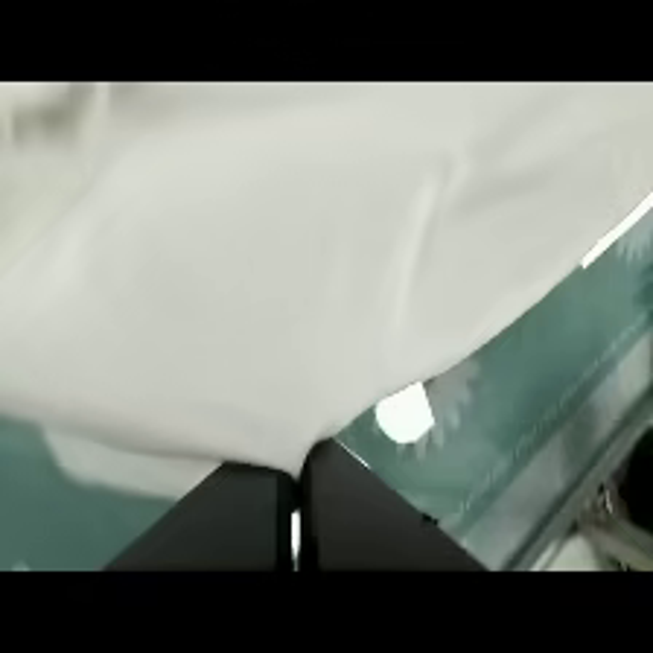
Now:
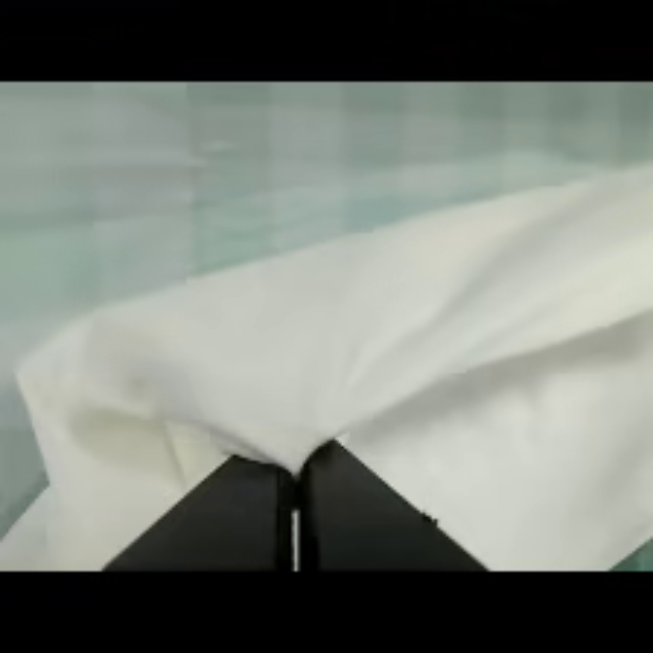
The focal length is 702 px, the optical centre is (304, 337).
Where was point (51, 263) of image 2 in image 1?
out of view
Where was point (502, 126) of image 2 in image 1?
out of view
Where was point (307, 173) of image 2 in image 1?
out of view
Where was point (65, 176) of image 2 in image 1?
out of view
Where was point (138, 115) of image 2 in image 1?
out of view
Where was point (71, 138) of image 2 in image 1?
out of view
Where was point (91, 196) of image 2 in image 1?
out of view
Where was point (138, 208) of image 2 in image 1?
out of view
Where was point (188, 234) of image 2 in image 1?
out of view
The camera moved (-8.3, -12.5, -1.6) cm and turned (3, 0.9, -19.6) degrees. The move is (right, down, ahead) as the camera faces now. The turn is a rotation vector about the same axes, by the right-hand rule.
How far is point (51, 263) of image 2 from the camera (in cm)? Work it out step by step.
In image 1: out of view, so can't triangulate
Estimated depth ≈ 24.7 cm
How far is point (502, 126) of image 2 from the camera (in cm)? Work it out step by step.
In image 1: out of view, so can't triangulate
Estimated depth ≈ 38.1 cm
